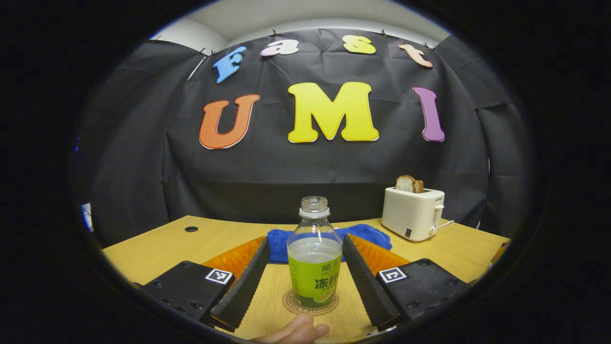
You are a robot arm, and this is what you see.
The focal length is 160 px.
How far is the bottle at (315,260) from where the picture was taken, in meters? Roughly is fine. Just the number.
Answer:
0.11
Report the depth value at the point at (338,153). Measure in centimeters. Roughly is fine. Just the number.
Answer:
49
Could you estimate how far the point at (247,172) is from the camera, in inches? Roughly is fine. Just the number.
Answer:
20
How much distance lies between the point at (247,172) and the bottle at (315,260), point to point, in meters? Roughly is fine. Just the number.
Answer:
0.46
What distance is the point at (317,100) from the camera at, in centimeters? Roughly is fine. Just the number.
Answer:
50
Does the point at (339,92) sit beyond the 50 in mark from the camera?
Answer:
no
